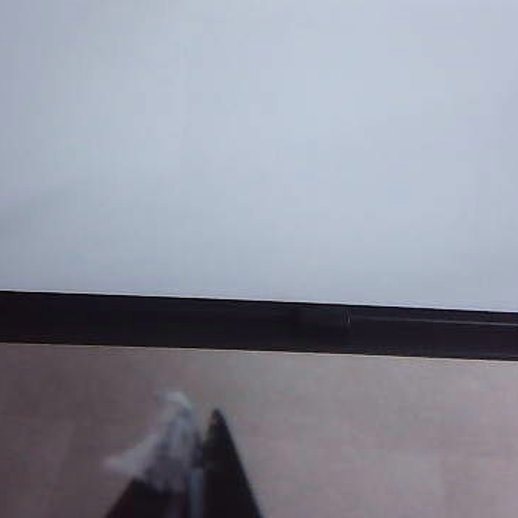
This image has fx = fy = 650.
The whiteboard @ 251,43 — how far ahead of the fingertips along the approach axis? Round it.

Still 26 cm.

